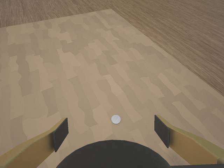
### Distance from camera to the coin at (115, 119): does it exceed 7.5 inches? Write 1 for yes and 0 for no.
1

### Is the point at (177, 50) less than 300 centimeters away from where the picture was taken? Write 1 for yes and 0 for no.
1

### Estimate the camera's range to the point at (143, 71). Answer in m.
About 0.347 meters.

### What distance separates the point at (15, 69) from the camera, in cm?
Roughly 33.0 centimeters.

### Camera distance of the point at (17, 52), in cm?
37.5 centimeters.

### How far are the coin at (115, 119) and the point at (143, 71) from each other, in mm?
About 166 millimeters, straight-line.

